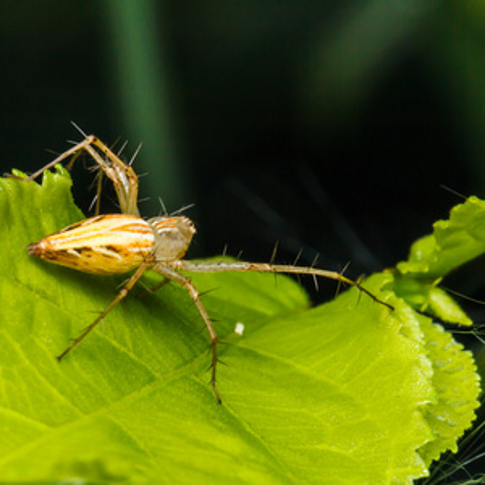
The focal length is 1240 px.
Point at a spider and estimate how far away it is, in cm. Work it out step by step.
Pixel: (141, 244)
Edge pixels: (25, 180), (390, 306)
Span in pixels = √((390 − 25)² + (306 − 180)²) = 386 px
True span ≈ 2.1 cm
Distance from the camera = focal length × true span ÷ span in pixels = 1240 × 2.1 ÷ 386 = 6.7 cm
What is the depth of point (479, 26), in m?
0.083
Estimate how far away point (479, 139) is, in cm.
8.8
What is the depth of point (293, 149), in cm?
9.6
